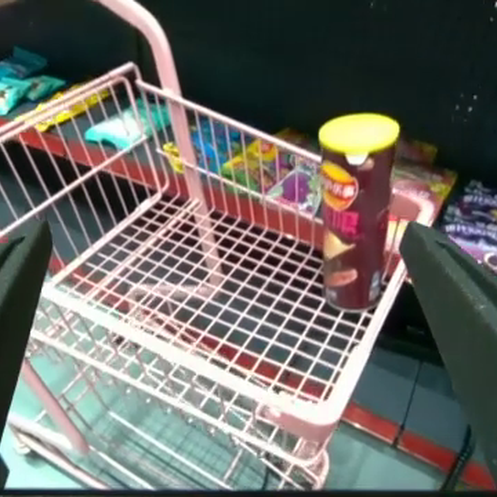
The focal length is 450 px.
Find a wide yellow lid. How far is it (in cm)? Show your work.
Position in the image: (356, 133)
Endpoints: (319, 133), (398, 133)
Apparent size = 398 - 319 = 79 px
Physical size: about 6.9 cm
Distance = focal length * physical size / apparent size = 450 * 6.9 / 79 = 39.3 cm
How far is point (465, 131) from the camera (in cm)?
84.9
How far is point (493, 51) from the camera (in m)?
0.75
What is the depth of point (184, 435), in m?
1.03
